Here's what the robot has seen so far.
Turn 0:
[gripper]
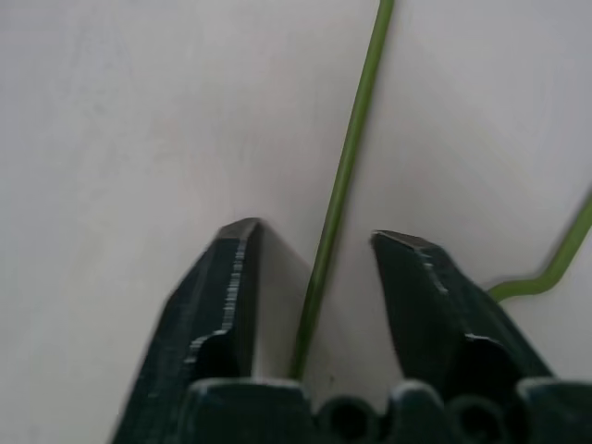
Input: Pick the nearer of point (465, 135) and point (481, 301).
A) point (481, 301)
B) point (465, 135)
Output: A) point (481, 301)
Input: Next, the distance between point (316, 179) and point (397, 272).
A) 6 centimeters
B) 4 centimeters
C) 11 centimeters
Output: B) 4 centimeters
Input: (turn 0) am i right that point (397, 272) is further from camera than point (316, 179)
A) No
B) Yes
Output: A) No
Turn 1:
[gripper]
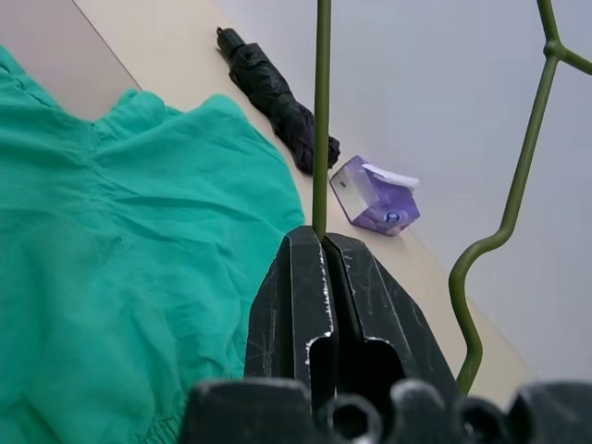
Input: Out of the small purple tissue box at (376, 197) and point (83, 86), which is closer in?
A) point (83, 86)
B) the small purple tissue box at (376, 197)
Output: A) point (83, 86)
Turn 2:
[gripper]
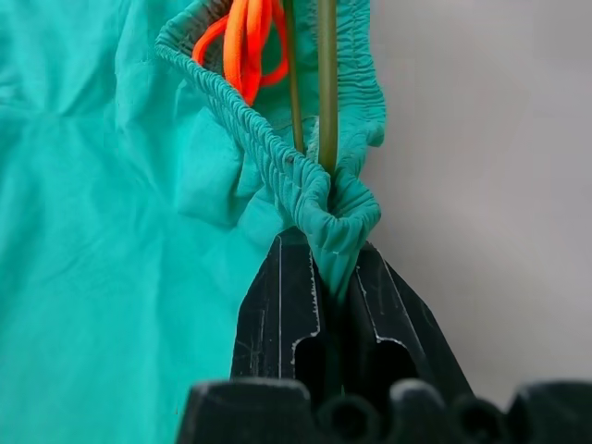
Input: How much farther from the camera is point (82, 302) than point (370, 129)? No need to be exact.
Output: 5 centimeters
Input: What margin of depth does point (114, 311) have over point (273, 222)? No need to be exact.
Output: 5 centimeters
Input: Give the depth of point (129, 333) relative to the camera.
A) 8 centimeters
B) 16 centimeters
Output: B) 16 centimeters
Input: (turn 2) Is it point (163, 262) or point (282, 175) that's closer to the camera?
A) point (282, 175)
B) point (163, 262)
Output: A) point (282, 175)
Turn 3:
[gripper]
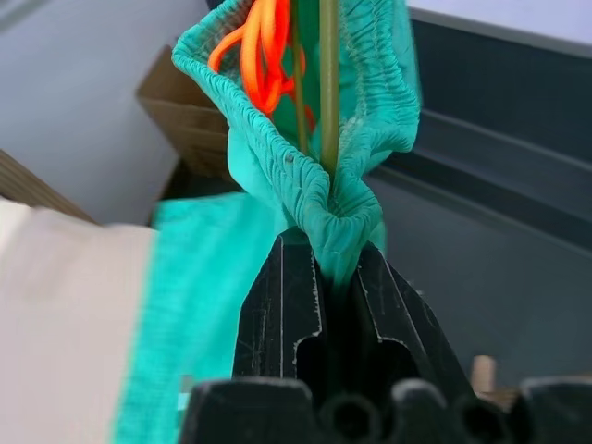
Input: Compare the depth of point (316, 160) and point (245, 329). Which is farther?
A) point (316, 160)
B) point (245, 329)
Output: A) point (316, 160)
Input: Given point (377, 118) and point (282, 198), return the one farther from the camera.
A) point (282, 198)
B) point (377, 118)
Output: B) point (377, 118)
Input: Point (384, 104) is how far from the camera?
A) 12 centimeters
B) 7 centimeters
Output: A) 12 centimeters
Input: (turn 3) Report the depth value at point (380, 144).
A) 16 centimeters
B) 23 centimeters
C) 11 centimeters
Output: C) 11 centimeters
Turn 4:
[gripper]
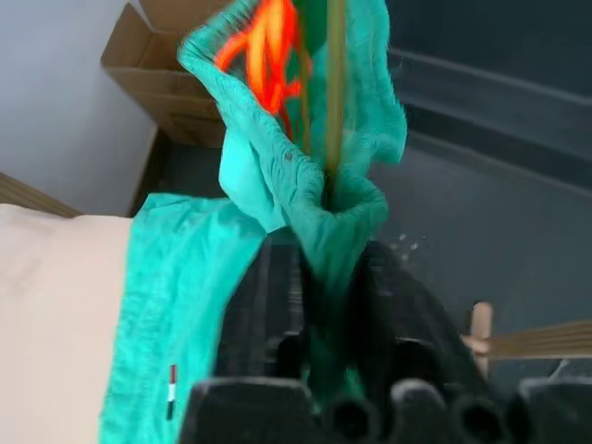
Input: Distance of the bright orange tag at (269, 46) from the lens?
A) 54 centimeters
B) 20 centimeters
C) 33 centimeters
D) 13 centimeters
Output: D) 13 centimeters
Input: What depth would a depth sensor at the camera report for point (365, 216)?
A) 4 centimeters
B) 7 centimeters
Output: B) 7 centimeters
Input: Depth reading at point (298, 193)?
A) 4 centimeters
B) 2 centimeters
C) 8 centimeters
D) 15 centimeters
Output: C) 8 centimeters
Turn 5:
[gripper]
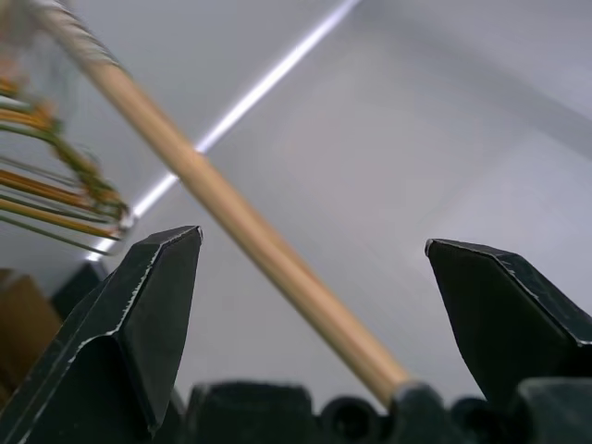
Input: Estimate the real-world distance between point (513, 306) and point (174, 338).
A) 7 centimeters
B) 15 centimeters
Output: A) 7 centimeters
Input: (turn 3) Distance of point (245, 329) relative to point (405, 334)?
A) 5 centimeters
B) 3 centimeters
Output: B) 3 centimeters
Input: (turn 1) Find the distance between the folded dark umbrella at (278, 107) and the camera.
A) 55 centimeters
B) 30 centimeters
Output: A) 55 centimeters
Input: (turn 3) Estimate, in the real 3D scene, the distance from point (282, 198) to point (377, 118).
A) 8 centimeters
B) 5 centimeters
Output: B) 5 centimeters
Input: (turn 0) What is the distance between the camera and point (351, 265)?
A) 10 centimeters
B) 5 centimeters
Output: A) 10 centimeters
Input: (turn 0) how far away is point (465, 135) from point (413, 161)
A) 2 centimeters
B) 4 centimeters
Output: A) 2 centimeters
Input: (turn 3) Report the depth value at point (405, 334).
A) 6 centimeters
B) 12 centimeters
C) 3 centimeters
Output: A) 6 centimeters
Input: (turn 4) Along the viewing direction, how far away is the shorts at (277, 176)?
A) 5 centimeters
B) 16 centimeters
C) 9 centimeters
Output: C) 9 centimeters
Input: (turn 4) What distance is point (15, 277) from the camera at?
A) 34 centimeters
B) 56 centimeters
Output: A) 34 centimeters
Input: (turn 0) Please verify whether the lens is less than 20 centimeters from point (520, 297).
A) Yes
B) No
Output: A) Yes
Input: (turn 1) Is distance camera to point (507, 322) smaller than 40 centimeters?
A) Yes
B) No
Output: B) No
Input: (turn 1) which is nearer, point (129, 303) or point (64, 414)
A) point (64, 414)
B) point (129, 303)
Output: A) point (64, 414)
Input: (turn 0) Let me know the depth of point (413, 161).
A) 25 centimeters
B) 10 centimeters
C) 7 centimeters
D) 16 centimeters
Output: B) 10 centimeters
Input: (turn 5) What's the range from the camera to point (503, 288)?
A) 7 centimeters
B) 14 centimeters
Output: A) 7 centimeters
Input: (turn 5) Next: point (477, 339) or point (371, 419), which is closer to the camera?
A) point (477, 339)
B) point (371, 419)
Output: B) point (371, 419)
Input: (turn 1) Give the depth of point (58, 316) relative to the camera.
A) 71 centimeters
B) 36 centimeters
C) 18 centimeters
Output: C) 18 centimeters
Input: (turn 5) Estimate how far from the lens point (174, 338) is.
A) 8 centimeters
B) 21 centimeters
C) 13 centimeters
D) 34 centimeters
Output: A) 8 centimeters
